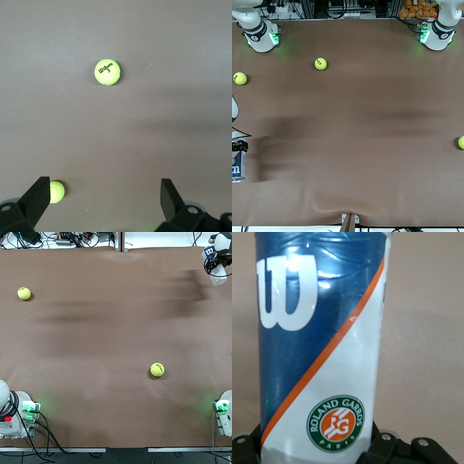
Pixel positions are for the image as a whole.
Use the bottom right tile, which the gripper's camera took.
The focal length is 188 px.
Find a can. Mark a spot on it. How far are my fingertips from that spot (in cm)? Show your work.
Where the fingertips would meet: pixel (318, 417), depth ≈ 16.4 cm
Can: pixel (321, 329), depth ≈ 7.9 cm
Ahead = object depth - fingertip depth = 7.9 - 16.4 = -8.5 cm
Right of the fingertips ≈ 0.7 cm
Down from the fingertips ≈ -6.8 cm
Straight-line distance = sqrt(ahead^2 + right^2 + down^2) = sqrt((-8.5)^2 + 0.7^2 + (-6.8)^2) = 10.9 cm
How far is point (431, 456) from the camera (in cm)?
9.2
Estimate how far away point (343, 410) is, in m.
0.09
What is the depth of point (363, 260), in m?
0.08
